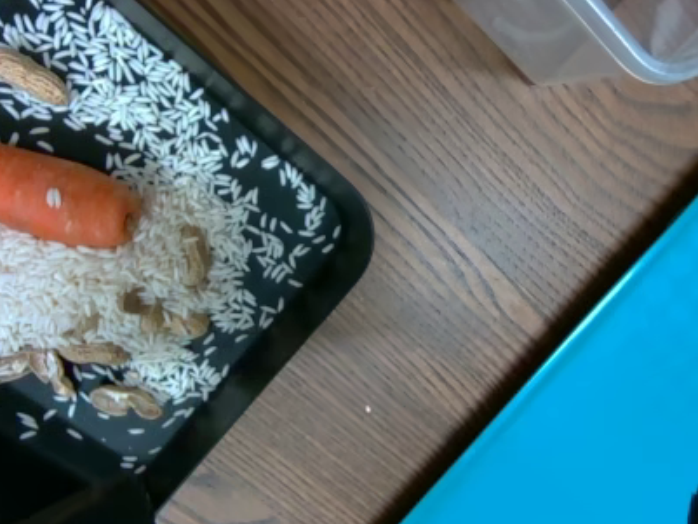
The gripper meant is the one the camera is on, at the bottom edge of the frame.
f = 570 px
Input: How far ahead of the fingertips is the carrot, measured along the gripper's pointing direction, in mm? Return JSON.
Output: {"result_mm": 124}
Input: Before grasping, in my camera's picture, do I need to go up or down to point straight at the carrot? Return JSON.
Output: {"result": "up"}
Input: Is it a move to the right to line the TCP up with the carrot? Return JSON.
Output: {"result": false}
